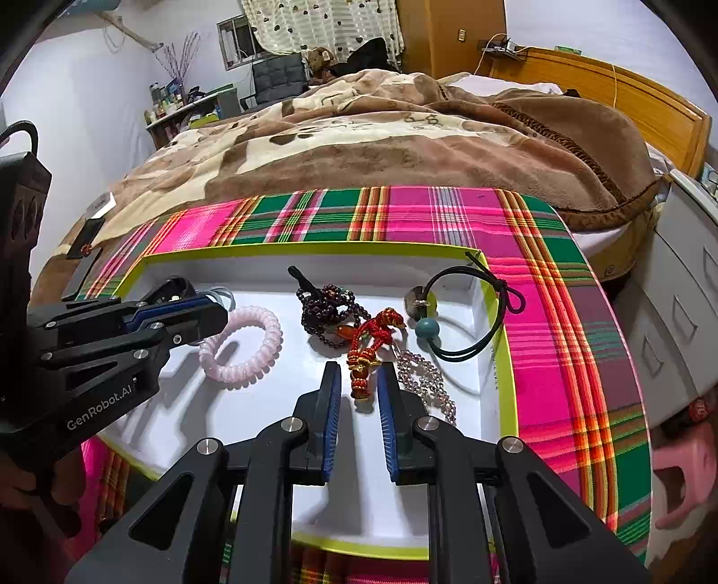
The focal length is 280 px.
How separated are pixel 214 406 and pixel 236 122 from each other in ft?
4.24

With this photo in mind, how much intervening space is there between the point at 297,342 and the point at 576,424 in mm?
168

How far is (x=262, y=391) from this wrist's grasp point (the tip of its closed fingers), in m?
0.06

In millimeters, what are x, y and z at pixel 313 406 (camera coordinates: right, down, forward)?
(-15, 35, 86)

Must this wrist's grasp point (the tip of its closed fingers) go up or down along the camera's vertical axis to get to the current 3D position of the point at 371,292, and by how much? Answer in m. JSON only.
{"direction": "up", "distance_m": 0.042}

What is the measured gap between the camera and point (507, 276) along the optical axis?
0.17 meters

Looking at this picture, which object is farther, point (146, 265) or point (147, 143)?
point (147, 143)

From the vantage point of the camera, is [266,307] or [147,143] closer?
[266,307]

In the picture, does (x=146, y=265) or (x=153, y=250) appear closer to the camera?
(x=146, y=265)

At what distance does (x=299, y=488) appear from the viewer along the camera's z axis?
0.10 metres

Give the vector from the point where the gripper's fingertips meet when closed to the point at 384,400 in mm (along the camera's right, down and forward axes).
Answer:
(9, 0, -32)

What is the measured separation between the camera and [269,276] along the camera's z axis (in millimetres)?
187

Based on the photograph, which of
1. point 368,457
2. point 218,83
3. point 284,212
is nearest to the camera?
point 368,457

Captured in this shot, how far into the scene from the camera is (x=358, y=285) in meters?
0.18

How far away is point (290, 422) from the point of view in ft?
0.25

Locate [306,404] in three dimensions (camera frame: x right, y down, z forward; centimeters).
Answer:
(-1.7, 3.5, 8.7)

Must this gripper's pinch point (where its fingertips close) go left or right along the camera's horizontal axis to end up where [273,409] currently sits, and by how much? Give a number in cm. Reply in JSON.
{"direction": "left", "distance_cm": 4.5}

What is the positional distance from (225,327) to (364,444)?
0.11 meters

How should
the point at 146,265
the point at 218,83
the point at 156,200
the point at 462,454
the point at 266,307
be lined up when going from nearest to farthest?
the point at 462,454 → the point at 266,307 → the point at 146,265 → the point at 156,200 → the point at 218,83

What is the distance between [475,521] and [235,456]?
6.4 cm

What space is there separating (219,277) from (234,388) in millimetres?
94

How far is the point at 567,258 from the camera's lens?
0.18 meters

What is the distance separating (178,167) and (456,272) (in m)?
0.90

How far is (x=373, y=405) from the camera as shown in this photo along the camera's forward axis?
13.0 centimetres

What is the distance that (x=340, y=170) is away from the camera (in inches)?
18.04

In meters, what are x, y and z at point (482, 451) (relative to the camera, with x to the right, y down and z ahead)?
(0.037, 0.044, 0.066)

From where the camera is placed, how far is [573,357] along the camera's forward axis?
127mm
